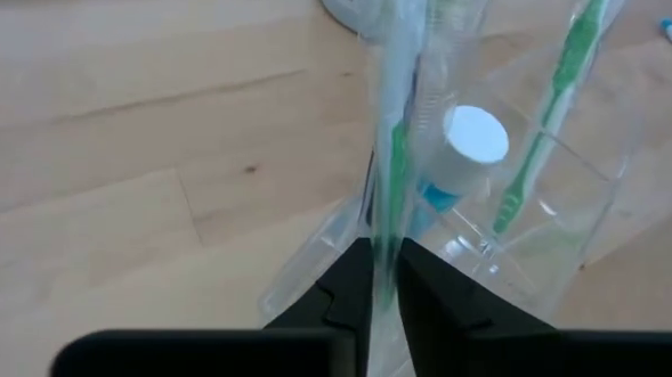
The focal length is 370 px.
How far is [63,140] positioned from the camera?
18.7cm

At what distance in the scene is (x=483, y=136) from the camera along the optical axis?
0.372 feet

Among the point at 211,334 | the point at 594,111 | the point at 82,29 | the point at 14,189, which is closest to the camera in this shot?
the point at 211,334

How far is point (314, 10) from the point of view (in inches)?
10.74

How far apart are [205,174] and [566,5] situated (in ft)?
1.250

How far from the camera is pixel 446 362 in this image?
6.6cm

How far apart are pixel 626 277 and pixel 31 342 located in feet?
0.992

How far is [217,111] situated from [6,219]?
108 mm

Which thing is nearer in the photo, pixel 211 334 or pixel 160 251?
pixel 211 334

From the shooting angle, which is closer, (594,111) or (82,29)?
(82,29)

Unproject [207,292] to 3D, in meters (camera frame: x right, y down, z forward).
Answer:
(-0.058, 0.047, 0.167)

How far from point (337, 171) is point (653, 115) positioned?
0.283 metres

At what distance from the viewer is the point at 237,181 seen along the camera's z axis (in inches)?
7.72

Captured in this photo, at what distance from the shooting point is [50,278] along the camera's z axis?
15.8 cm

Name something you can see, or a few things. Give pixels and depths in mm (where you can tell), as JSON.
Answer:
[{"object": "leaning green toothbrush", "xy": [549, 103]}, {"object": "handle", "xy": [386, 245], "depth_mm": 100}, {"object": "blue white-capped tube", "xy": [469, 148], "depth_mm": 110}, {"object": "wrapped green toothbrush", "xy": [390, 148]}]

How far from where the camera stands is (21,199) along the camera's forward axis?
17.0cm

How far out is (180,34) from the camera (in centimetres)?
23.7

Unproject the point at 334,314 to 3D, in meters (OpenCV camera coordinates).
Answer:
(0.000, 0.022, 0.063)
